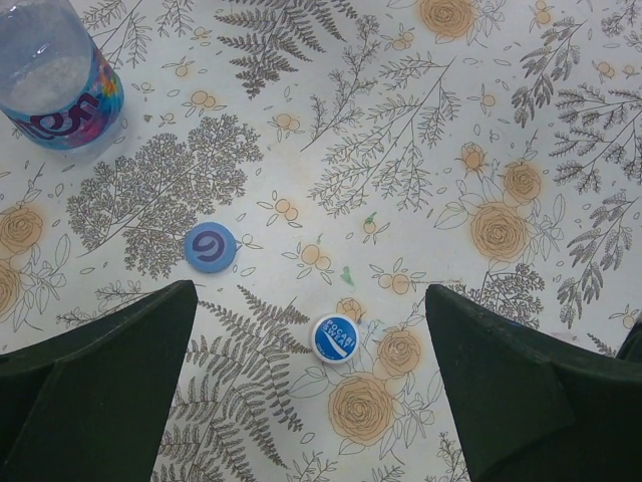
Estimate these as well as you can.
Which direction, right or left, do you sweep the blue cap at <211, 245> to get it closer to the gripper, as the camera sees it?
right
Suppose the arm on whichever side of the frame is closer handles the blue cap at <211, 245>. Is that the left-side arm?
yes
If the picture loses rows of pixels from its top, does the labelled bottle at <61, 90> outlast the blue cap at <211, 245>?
no
